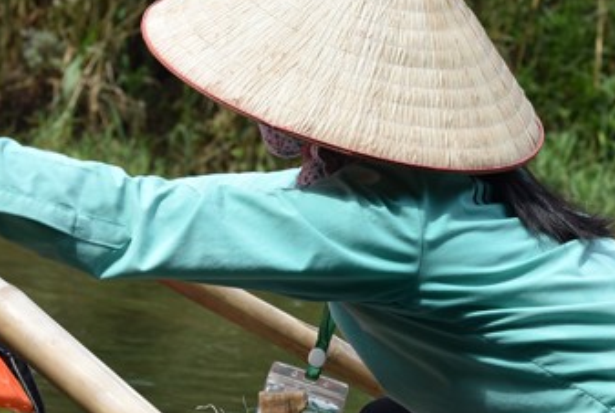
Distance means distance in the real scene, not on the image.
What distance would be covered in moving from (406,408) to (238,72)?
68 cm

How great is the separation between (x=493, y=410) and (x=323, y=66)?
48cm

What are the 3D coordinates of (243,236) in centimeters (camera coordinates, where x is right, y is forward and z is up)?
(-7, 475, -3)

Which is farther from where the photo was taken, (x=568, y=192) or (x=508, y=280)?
(x=568, y=192)

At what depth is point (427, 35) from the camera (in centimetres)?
516

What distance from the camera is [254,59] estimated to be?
5065 millimetres

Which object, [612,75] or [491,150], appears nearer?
[491,150]

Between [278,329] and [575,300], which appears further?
[278,329]

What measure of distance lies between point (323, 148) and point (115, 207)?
0.46m

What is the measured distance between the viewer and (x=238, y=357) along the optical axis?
445 inches

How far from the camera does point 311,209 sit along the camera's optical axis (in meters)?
4.80

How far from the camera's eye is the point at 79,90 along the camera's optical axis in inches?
569

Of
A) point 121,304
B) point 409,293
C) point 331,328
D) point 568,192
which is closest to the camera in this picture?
point 409,293

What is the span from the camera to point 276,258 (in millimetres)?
4758

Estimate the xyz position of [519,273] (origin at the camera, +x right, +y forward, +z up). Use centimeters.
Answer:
(25, 497, -8)

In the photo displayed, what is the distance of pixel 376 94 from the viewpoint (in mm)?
4997

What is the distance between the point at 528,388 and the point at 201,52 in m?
0.58

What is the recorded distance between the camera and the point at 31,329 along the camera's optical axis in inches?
179

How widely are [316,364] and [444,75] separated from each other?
0.84 metres

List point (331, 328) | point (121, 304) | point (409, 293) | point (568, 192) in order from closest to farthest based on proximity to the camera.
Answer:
point (409, 293)
point (331, 328)
point (121, 304)
point (568, 192)

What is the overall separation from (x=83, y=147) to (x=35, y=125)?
40 centimetres

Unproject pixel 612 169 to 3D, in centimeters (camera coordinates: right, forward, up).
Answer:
(107, 1467, 13)

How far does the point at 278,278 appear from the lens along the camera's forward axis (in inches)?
189
